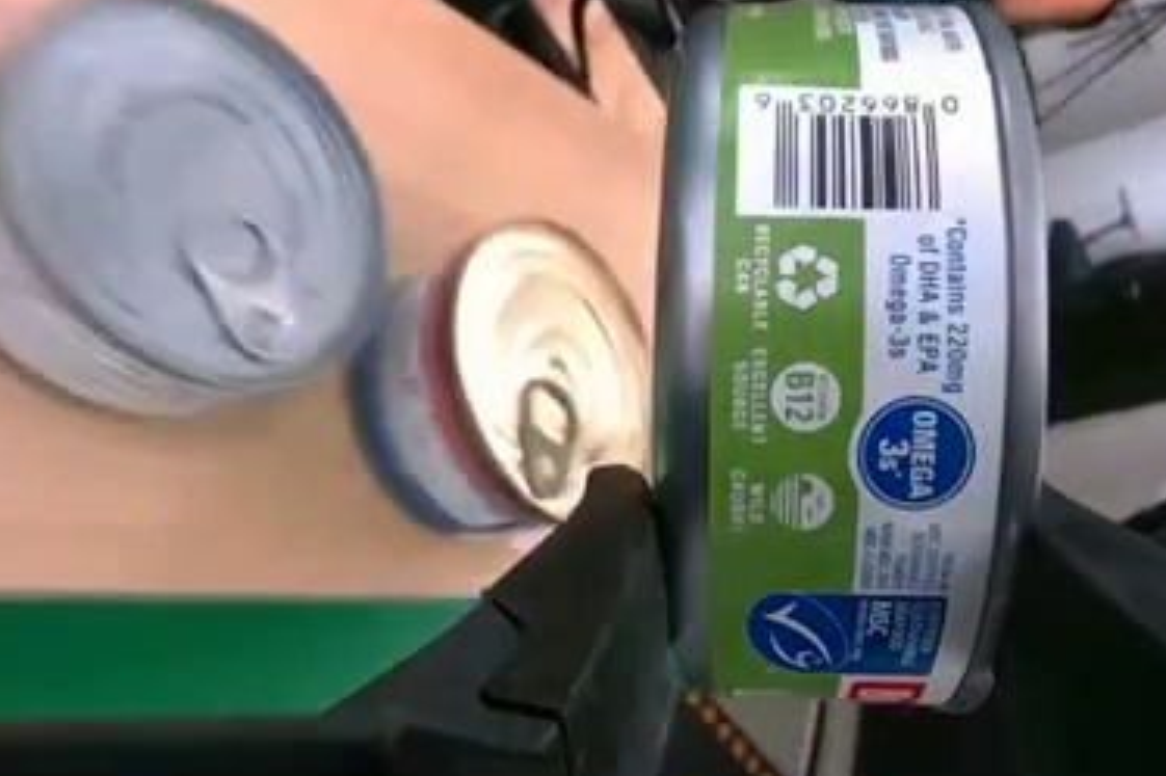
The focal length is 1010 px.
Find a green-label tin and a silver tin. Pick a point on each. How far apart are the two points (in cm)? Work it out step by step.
Green-label tin: pixel (858, 338), depth ≈ 8.6 cm
Silver tin: pixel (157, 197), depth ≈ 19.5 cm
Offset in the image plane ≈ 12.5 cm
Depth offset = 19.5 − 8.6 = 10.9 cm
Total distance = √(offset in the image plane² + depth offset²) = √(12.5² + 10.9²) = 16.6 cm
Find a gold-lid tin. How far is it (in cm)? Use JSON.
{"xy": [512, 369], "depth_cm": 26.6}
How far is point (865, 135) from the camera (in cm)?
9.0
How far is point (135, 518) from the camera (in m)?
0.205
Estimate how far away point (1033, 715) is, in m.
0.085
